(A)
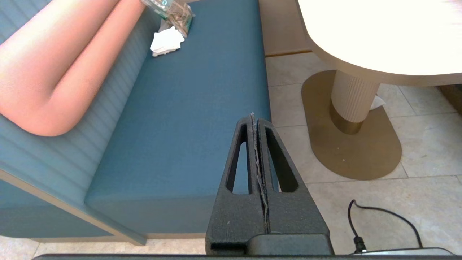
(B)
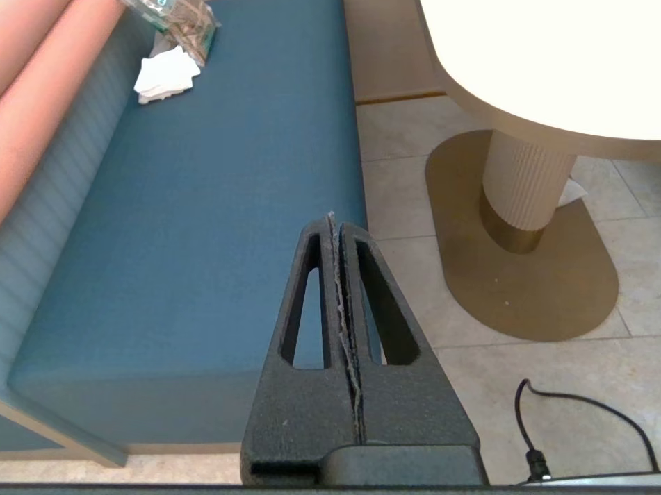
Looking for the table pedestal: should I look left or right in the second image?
Right

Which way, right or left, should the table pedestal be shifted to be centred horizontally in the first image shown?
Left

